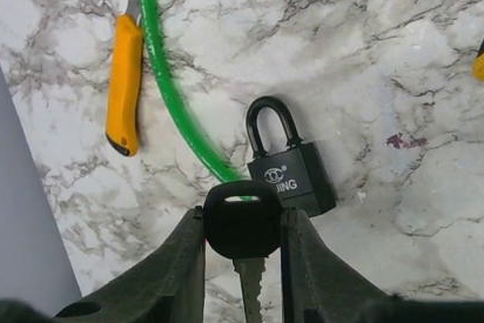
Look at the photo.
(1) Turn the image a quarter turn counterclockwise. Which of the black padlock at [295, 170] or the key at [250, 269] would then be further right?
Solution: the key
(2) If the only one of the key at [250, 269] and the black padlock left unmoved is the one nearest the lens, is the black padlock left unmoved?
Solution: no
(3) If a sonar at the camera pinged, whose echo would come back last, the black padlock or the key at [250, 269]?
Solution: the black padlock
